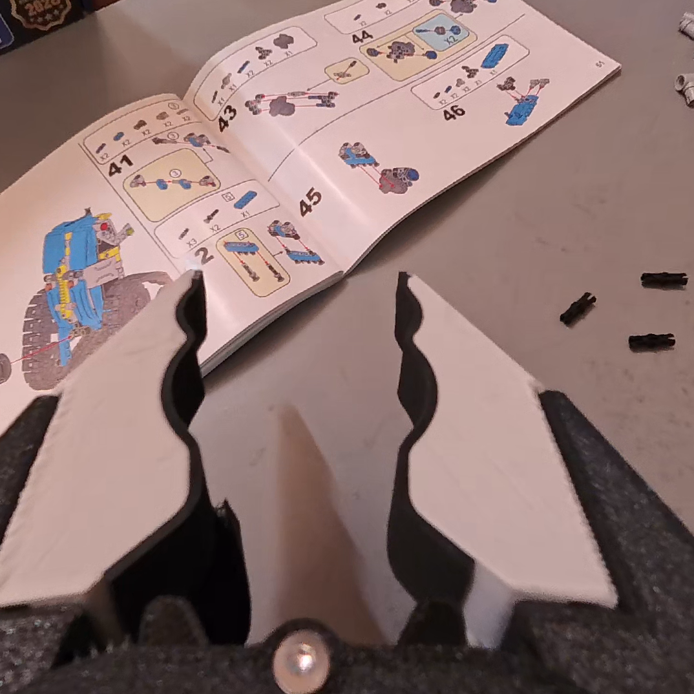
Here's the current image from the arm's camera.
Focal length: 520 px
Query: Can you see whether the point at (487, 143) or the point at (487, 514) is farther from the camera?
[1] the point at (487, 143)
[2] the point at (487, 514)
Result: [1] the point at (487, 143)
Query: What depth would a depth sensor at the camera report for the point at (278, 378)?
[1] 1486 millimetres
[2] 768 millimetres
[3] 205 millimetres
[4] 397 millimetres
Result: [3] 205 millimetres
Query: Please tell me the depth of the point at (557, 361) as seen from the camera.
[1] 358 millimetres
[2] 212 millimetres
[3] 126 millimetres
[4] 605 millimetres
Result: [2] 212 millimetres
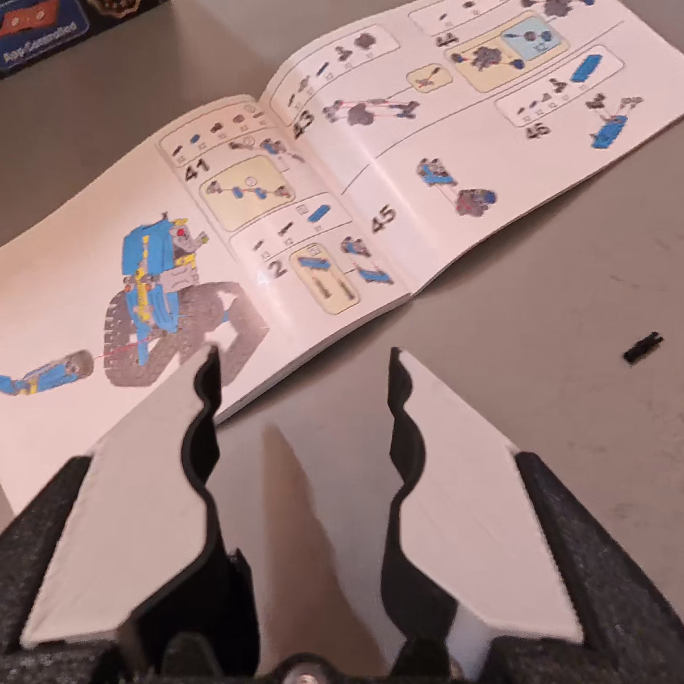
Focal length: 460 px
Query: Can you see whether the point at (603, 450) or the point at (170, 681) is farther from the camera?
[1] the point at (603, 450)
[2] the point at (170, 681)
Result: [1] the point at (603, 450)
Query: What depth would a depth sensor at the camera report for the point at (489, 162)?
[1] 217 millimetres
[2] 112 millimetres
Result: [1] 217 millimetres
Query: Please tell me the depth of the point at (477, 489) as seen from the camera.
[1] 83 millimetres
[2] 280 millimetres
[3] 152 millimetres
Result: [1] 83 millimetres
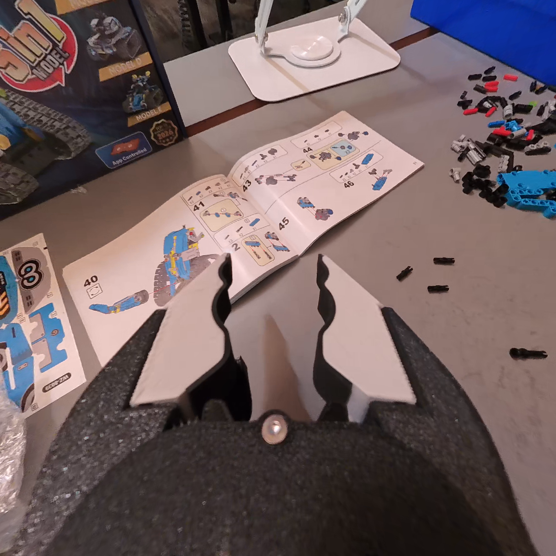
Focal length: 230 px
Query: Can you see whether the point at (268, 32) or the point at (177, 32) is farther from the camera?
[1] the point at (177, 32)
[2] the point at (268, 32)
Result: [1] the point at (177, 32)
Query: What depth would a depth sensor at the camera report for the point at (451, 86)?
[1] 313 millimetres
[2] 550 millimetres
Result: [1] 313 millimetres
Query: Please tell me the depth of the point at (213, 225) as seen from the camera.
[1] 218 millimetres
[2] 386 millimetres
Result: [1] 218 millimetres
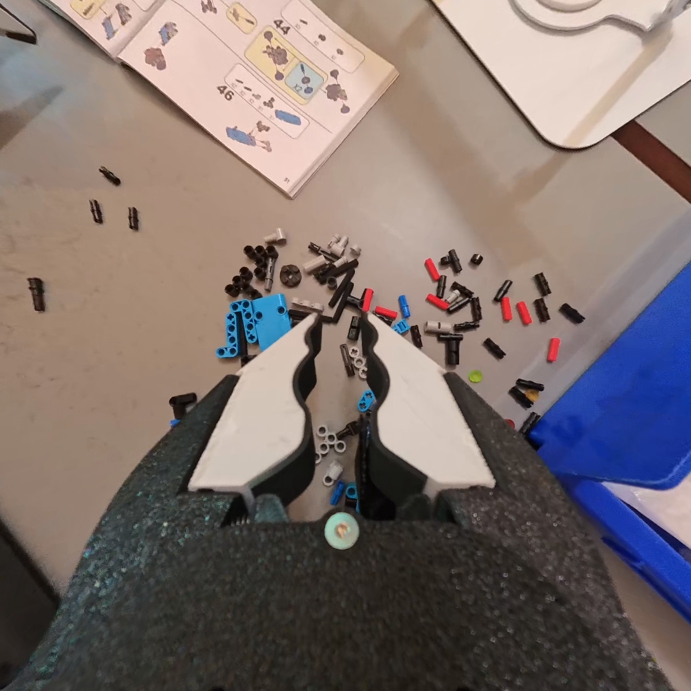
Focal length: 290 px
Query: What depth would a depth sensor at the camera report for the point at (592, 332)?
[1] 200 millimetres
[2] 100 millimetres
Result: [1] 200 millimetres
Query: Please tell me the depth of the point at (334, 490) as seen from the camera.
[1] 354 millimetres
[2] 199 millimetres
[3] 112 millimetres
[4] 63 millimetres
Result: [2] 199 millimetres
